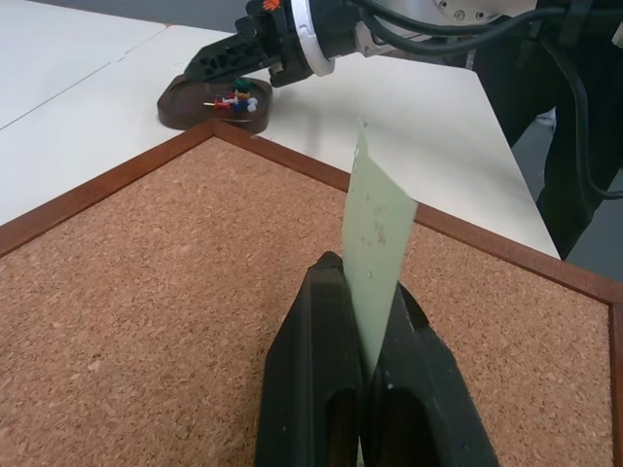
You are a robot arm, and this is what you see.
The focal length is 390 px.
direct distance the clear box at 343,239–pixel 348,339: Not in the image.
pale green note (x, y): 374,244
